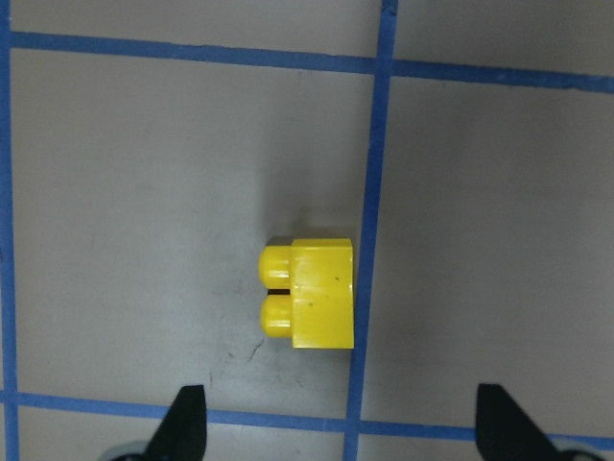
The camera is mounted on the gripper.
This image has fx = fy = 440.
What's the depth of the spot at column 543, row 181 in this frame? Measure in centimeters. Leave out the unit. 28
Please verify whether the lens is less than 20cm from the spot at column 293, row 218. nope
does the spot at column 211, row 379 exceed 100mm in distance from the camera yep
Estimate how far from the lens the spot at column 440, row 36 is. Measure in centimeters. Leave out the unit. 27
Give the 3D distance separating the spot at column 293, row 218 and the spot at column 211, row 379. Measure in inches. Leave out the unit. 5
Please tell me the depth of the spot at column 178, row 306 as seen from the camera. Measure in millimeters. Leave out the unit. 299
